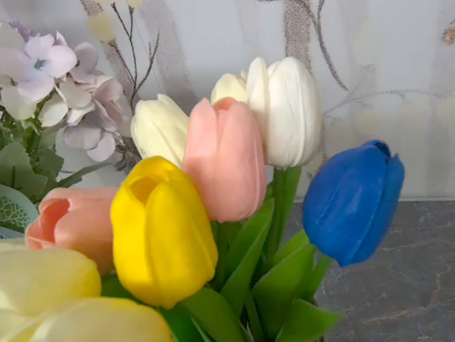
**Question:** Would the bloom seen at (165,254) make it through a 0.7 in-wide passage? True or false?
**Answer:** False

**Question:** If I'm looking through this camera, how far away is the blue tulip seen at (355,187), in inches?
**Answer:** 5.1 in

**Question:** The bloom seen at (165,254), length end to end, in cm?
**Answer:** 4.3 cm

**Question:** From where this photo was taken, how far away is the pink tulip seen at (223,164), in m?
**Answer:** 0.136 m

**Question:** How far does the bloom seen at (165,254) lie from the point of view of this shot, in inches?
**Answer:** 4.5 in

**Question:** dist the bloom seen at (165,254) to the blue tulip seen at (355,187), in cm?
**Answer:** 6.7 cm

